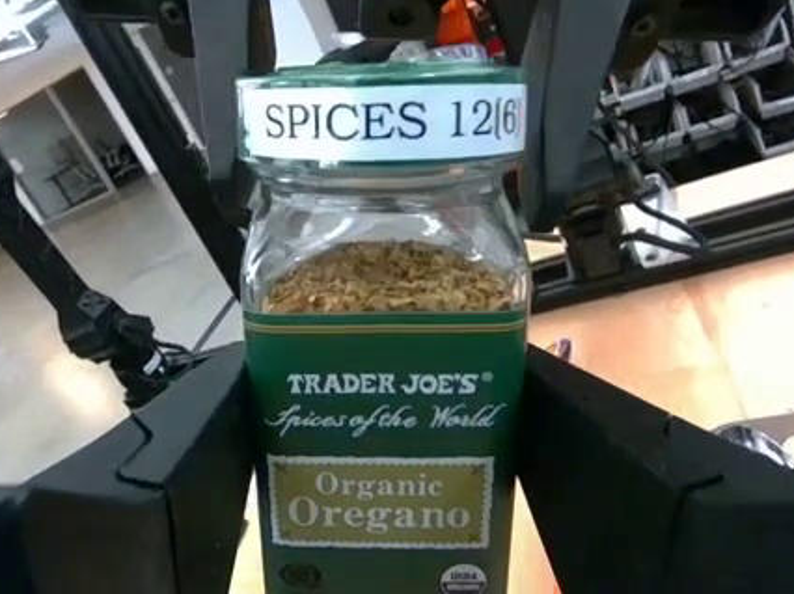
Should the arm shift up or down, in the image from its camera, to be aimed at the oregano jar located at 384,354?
up

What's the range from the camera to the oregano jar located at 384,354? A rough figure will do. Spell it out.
eight centimetres

